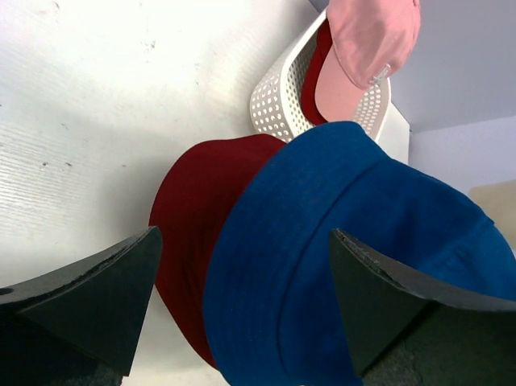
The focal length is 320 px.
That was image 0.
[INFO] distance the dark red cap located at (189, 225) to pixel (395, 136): 81 centimetres.
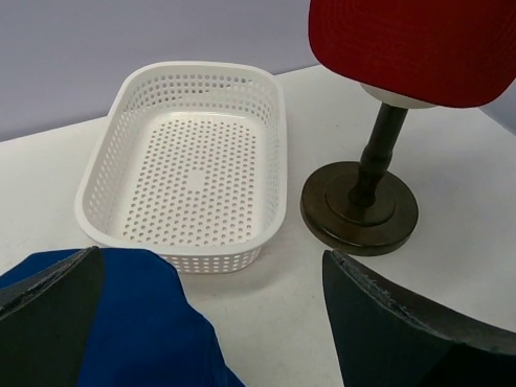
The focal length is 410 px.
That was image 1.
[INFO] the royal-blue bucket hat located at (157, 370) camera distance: 20 centimetres.
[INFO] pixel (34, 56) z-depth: 57 centimetres.
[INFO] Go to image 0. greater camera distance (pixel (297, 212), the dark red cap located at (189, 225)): The dark red cap located at (189, 225).
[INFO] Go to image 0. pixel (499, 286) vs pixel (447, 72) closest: Pixel (499, 286).
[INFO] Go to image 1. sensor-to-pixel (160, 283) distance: 24 centimetres.
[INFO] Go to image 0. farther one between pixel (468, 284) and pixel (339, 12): Pixel (339, 12).
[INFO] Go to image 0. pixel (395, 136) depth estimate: 89 centimetres.
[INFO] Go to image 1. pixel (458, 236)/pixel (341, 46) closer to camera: Pixel (341, 46).
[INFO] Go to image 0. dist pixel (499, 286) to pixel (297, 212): 11 centimetres.
